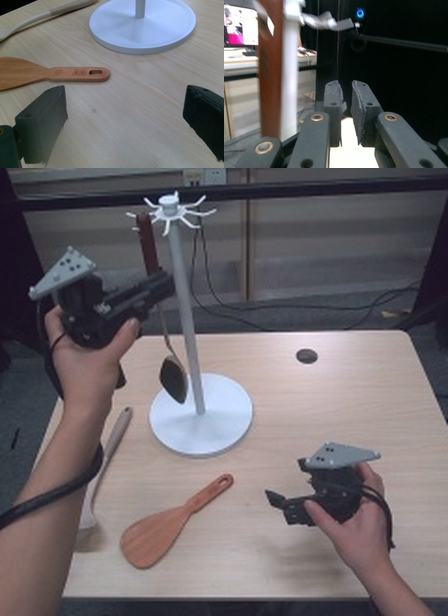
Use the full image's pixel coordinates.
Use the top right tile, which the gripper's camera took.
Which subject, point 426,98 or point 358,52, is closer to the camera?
point 426,98

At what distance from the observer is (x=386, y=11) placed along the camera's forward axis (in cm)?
119.4

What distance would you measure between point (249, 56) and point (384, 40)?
1169 mm

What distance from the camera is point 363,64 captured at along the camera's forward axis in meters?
1.438

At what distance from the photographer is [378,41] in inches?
48.96

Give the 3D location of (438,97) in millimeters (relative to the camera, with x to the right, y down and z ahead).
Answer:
(707, 94, 1063)

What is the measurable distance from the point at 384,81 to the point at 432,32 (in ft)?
1.641

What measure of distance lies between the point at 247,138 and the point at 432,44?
66.51 inches

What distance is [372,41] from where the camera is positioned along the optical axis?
4.365 feet

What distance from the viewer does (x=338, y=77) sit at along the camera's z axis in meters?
1.535

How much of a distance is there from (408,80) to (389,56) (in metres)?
0.235

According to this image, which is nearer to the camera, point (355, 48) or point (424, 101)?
point (424, 101)

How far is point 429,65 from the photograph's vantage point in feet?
3.476

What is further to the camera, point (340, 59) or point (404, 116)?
point (340, 59)

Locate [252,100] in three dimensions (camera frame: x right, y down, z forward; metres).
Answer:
(-0.789, 0.155, 1.402)

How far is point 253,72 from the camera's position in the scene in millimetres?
942

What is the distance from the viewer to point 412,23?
109.2 cm

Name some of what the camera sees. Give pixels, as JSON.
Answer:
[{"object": "white pole", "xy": [289, 70]}, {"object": "brown handle", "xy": [269, 70]}]
